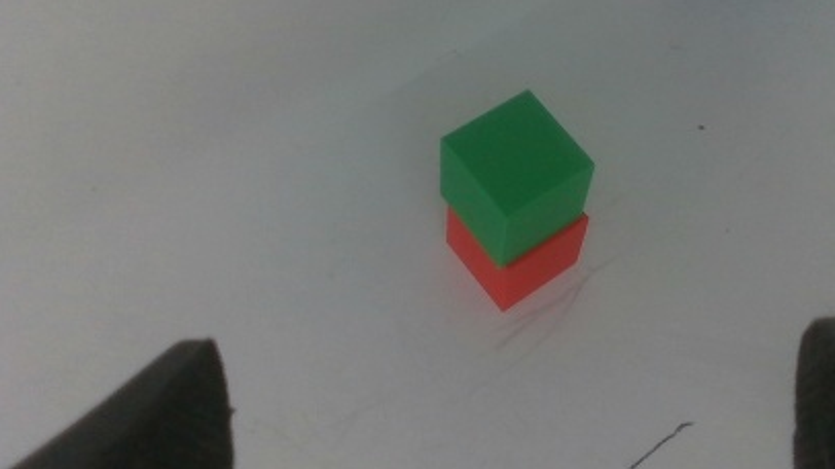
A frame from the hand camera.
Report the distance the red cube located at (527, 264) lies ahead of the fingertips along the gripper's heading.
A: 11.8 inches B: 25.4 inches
A
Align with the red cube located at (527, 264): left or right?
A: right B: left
A
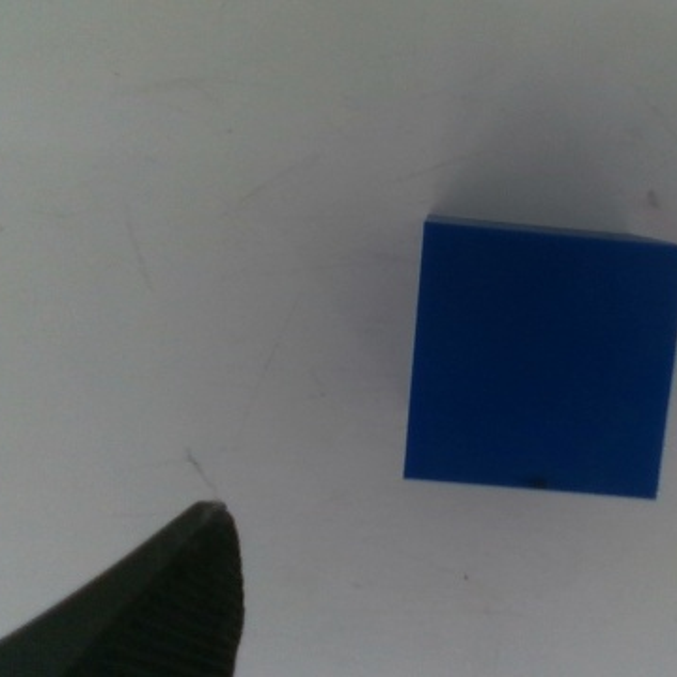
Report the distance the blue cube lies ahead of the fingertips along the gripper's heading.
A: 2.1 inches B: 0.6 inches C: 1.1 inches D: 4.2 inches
A
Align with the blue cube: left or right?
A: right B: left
A
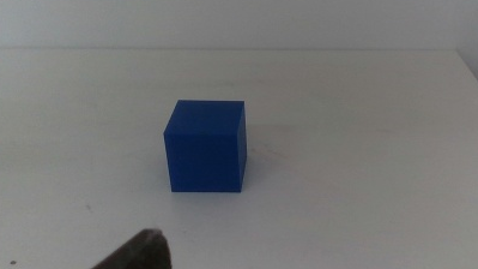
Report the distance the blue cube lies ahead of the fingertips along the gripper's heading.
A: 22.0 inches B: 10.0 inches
B
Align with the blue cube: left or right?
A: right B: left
B
